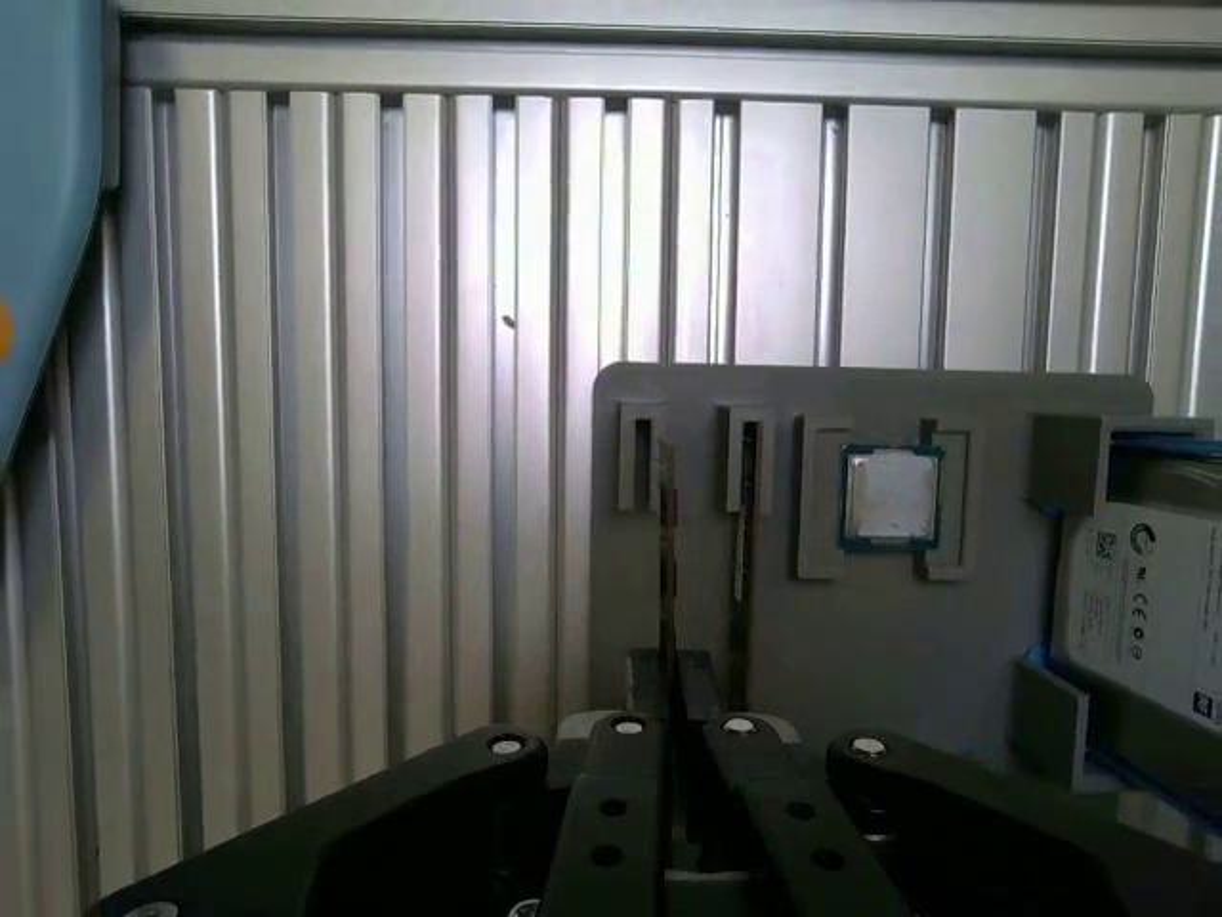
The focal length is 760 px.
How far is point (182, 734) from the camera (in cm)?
28.3
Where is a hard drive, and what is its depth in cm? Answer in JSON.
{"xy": [1146, 610], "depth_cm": 23.0}
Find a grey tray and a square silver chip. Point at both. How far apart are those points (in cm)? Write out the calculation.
Grey tray: at (860, 669), depth ≈ 28.0 cm
Square silver chip: at (894, 495), depth ≈ 26.2 cm
Gap across the image ≈ 6.6 cm
Depth gap = 28.0 - 26.2 = 1.8 cm
Total distance = √(gap across the image² + depth gap²) = √(6.6² + 1.8²) = 6.8 cm
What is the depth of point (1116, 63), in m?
0.269
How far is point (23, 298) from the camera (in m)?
0.236
